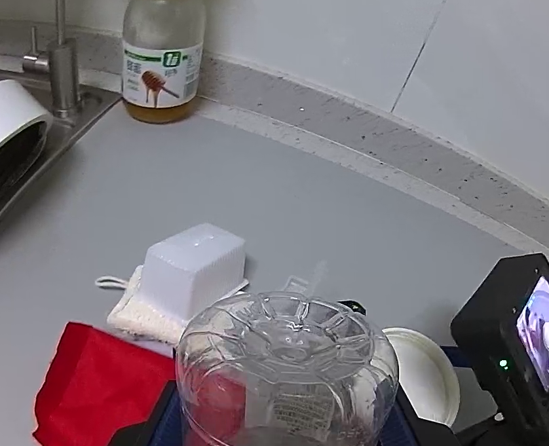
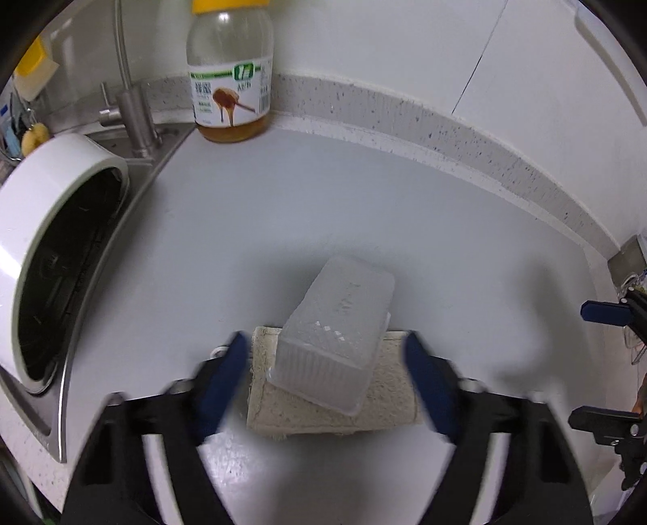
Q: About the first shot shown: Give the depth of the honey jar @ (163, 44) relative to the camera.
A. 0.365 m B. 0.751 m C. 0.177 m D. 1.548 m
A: A. 0.365 m
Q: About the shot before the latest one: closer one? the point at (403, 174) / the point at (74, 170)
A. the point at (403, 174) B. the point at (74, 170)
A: B. the point at (74, 170)
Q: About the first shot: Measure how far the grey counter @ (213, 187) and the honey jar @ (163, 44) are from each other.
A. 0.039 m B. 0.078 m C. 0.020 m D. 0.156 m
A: D. 0.156 m
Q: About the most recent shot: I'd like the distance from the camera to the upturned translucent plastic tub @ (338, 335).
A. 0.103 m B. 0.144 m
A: A. 0.103 m
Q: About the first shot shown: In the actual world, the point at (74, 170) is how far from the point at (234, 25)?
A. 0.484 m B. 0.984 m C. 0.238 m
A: C. 0.238 m
